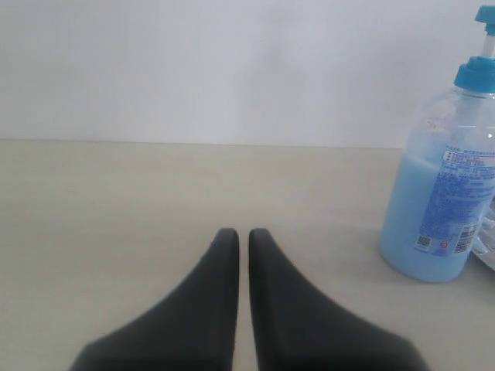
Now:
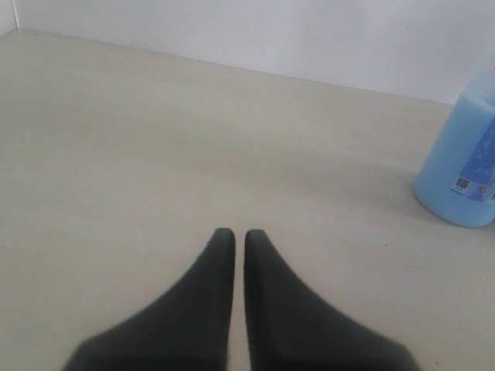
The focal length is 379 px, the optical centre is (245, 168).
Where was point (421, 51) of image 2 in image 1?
[362, 105]
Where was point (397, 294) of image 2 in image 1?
out of view
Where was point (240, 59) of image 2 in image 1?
[192, 135]
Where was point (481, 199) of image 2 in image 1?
[445, 254]
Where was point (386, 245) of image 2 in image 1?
hidden
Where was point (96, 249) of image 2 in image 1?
out of view
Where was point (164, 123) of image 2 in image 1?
[117, 217]
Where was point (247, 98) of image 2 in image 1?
[202, 174]
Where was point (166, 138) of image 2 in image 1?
[120, 235]
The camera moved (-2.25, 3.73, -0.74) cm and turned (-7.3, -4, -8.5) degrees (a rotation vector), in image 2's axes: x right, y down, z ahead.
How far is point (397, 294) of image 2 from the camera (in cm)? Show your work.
Match in image 1: out of view, so can't triangulate
Depth by eye ≈ 32.5 cm
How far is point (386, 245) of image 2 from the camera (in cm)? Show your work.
Match in image 1: hidden, so can't triangulate
Depth by eye ≈ 37.2 cm
